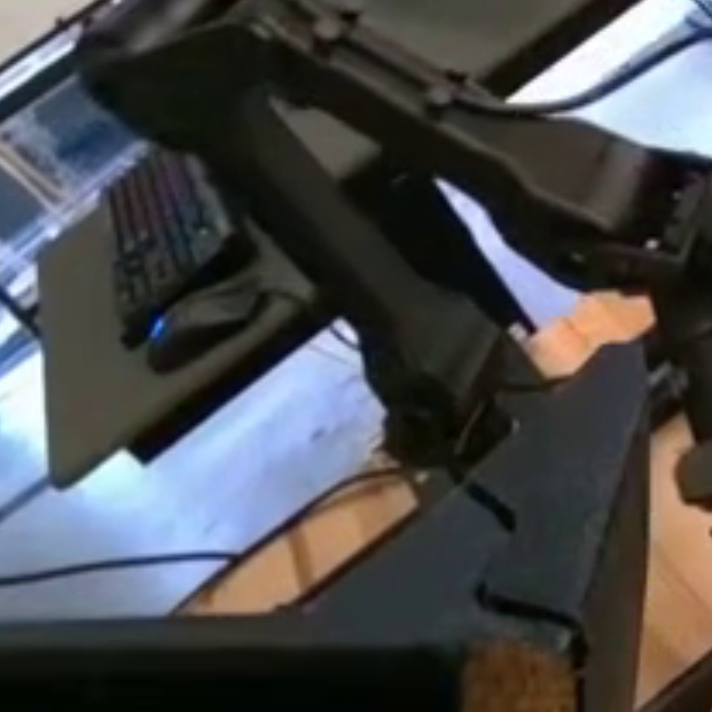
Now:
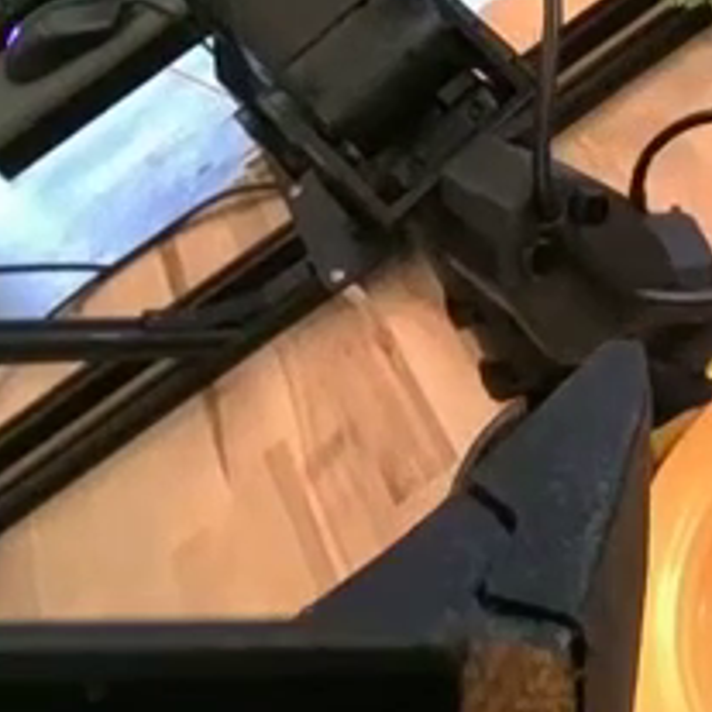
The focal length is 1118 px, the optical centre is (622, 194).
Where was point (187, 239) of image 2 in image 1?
[315, 526]
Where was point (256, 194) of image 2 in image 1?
[381, 479]
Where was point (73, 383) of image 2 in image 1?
hidden
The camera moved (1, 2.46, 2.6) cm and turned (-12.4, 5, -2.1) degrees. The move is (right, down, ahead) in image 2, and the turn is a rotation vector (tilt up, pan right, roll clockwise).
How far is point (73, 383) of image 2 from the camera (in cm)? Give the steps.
Match in image 1: hidden, so can't triangulate
Depth ≈ 75.5 cm
